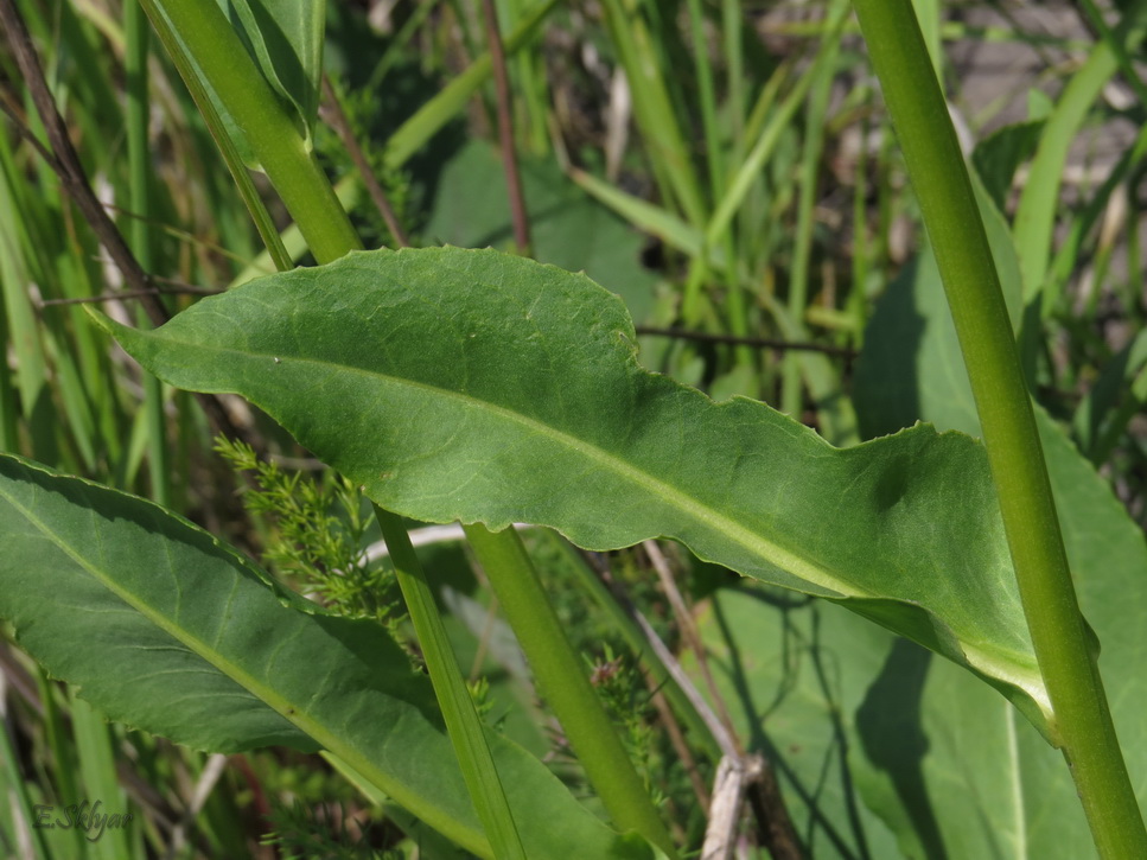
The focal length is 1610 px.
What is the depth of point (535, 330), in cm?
19.1
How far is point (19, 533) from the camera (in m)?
0.200
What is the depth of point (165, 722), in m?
0.212
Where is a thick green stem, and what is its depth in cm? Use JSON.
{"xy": [567, 685], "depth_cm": 20.9}
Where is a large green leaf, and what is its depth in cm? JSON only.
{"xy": [601, 441], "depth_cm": 19.5}
